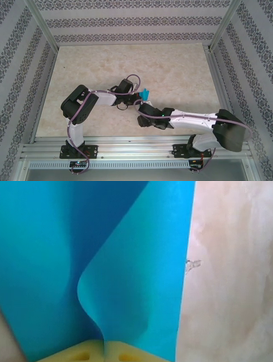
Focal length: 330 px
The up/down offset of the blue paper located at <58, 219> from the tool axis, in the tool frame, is 1.6 in up.
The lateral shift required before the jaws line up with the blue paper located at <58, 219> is 0.4 in to the left.
